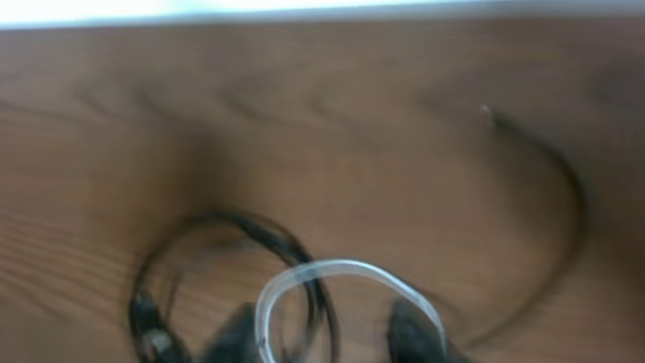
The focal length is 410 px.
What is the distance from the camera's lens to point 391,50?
399mm

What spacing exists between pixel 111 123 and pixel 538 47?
43.7 cm

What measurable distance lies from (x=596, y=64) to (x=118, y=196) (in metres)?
0.457

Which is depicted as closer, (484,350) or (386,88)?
(484,350)

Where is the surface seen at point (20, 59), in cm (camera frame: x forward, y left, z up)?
(53.4, 39.7, 16.1)

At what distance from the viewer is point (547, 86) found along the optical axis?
1.145 ft

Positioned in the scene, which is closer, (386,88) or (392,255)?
(392,255)

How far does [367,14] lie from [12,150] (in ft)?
1.443

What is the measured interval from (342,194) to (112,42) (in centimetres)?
35.7

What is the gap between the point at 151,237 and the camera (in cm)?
39.2

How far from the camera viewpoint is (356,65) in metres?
0.403

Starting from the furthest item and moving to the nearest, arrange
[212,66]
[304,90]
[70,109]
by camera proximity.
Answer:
[70,109]
[212,66]
[304,90]

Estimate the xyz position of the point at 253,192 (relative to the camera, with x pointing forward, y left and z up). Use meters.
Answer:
(0.382, 0.064, -0.010)

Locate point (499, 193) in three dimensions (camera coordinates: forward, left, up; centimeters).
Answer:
(32.9, -14.0, -1.0)

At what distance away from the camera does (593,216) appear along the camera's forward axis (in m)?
0.306

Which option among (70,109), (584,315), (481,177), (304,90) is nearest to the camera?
(584,315)

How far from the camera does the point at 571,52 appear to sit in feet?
1.164

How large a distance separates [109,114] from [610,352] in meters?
0.508

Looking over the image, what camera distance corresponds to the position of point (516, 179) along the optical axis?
329mm

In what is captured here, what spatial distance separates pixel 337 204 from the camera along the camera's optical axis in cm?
35.8

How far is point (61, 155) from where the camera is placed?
45.8 centimetres

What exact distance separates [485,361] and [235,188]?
25.2 cm

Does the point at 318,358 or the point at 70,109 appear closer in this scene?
the point at 318,358
